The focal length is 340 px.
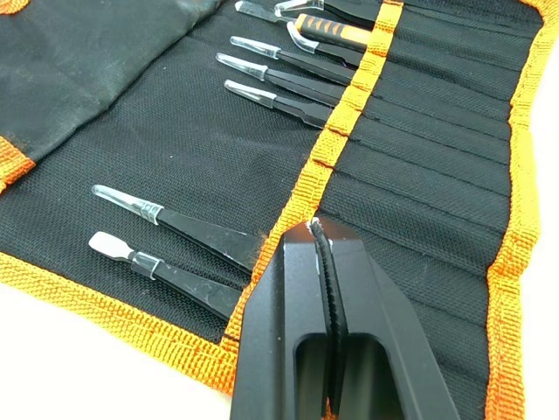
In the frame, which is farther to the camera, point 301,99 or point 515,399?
point 301,99

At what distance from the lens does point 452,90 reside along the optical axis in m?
0.150

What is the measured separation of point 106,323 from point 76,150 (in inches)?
2.56

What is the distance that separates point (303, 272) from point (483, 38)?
167mm

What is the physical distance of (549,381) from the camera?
8.6cm

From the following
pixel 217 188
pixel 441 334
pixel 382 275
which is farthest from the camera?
pixel 217 188

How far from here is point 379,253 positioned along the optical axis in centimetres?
10.5

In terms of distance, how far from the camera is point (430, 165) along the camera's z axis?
0.122m

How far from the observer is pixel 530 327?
9.4 centimetres

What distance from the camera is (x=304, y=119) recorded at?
5.27 inches

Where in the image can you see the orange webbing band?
(345, 122)

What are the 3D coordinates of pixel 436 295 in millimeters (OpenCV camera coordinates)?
(46, 26, 99)

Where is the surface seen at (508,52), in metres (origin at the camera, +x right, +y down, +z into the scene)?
(0.111, -0.074, 0.162)

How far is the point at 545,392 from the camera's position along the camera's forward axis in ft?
0.279

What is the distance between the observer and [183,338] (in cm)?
9.0

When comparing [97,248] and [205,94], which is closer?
[97,248]

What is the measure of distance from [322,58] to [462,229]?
101 mm

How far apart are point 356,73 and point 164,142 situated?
0.286 ft
